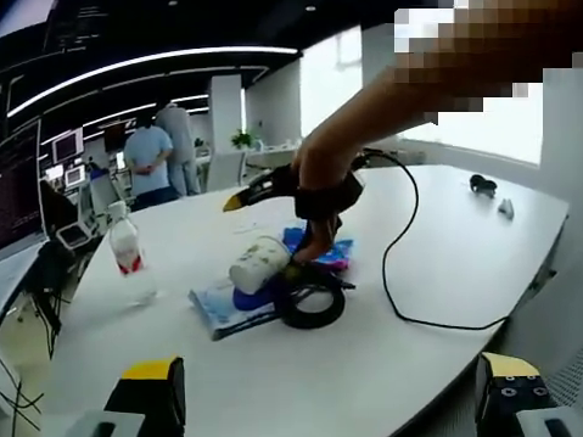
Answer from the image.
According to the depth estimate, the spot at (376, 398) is twenty centimetres from the camera.
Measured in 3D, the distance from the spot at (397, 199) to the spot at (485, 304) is sixty-two centimetres.
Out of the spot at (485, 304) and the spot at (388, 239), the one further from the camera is the spot at (388, 239).
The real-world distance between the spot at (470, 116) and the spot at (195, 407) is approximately two hundred ninety-one centimetres.
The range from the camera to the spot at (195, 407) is twenty centimetres.
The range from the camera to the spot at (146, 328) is thirty-three centimetres.
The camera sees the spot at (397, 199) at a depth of eighty-eight centimetres.
